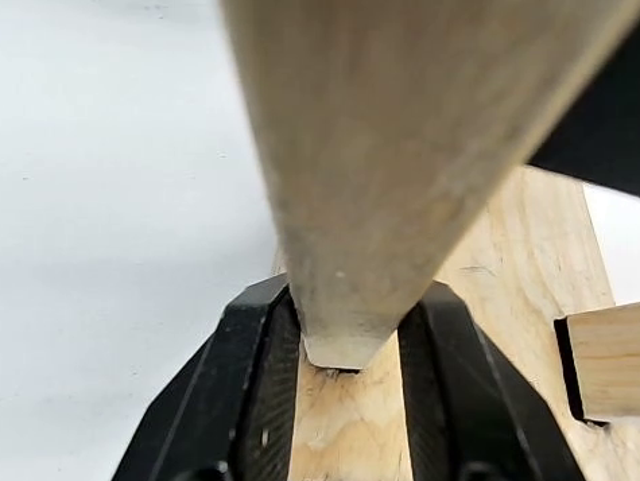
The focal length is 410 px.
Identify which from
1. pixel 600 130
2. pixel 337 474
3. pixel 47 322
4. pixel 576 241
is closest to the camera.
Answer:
pixel 600 130

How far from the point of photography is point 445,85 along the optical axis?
1.53 inches

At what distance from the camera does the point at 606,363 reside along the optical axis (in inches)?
5.37

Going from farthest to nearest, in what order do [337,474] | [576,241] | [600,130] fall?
[576,241] → [337,474] → [600,130]

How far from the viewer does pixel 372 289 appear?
66 millimetres

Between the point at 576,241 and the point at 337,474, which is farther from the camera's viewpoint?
the point at 576,241

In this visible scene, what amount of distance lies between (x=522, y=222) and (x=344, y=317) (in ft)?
0.46

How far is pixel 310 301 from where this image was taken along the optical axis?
0.07m

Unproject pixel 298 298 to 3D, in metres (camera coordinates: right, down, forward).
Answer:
(-0.004, 0.011, 0.074)

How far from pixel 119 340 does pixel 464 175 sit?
0.13 metres

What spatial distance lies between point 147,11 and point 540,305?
0.804ft

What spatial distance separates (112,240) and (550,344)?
0.559 feet

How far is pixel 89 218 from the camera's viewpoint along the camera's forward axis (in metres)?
0.16

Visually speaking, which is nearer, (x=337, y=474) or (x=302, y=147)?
(x=302, y=147)

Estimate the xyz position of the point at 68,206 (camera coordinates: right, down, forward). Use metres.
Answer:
(-0.093, -0.012, 0.161)

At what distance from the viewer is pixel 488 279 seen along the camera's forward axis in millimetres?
161

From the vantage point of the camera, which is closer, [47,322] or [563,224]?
[47,322]

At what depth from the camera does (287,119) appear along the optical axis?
46 mm

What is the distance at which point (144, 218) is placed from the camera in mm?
163

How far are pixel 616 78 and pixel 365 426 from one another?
0.10m

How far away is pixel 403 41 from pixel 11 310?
0.498ft

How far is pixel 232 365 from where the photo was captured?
0.06 metres

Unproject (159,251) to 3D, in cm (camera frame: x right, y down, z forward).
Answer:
(-5.9, 0.4, 15.7)
